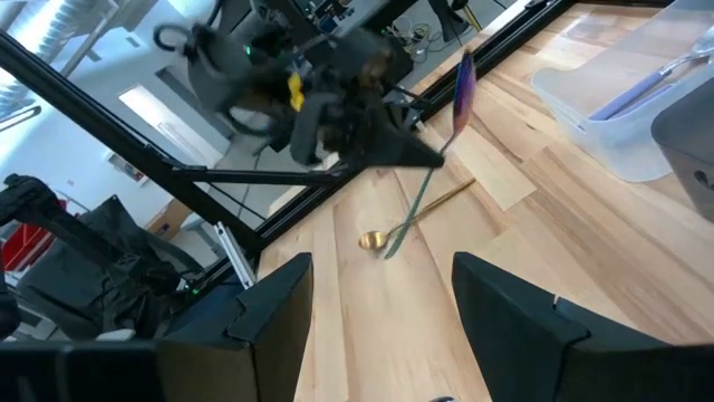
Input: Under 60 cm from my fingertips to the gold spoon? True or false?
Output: True.
